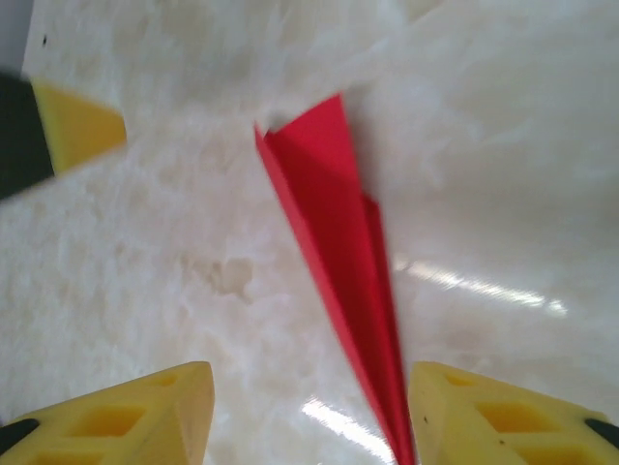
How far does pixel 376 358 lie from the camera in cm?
18.7

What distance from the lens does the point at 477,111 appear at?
0.173m

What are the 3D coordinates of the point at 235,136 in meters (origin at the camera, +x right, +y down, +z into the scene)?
(-0.051, -0.069, 0.261)

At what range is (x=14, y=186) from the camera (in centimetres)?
12.2

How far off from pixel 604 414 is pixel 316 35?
0.232 m

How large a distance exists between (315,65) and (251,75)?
5.3 centimetres

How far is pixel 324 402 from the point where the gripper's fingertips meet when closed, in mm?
122

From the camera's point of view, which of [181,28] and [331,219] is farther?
[181,28]

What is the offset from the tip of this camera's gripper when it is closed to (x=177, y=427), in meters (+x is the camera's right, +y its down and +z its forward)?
(-0.026, 0.001, -0.022)

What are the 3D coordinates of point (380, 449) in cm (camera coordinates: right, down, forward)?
(3.4, 10.3, 18.3)

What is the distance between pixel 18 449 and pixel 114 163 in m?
0.341

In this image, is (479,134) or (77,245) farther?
(77,245)

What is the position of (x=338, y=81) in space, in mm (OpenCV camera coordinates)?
(17, -88, 217)

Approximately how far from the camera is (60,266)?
15.53 inches

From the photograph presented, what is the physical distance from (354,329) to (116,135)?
139 mm

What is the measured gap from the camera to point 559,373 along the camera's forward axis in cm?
14.7

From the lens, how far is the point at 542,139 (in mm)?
158

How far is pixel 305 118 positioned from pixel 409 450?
17.8cm

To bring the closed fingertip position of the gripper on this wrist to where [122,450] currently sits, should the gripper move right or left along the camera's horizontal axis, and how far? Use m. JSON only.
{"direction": "left", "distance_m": 0.029}

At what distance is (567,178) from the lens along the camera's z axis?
152mm

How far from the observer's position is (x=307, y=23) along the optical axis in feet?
0.769

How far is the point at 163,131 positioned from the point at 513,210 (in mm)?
265

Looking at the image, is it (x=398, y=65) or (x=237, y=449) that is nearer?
(x=398, y=65)

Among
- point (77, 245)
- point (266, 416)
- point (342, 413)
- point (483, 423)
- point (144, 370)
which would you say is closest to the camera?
point (483, 423)

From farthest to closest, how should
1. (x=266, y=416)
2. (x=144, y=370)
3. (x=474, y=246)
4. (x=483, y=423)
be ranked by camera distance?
(x=144, y=370), (x=266, y=416), (x=474, y=246), (x=483, y=423)

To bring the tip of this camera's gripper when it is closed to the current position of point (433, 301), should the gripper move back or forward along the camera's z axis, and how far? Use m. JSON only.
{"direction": "forward", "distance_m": 0.083}

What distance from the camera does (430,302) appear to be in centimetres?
17.7
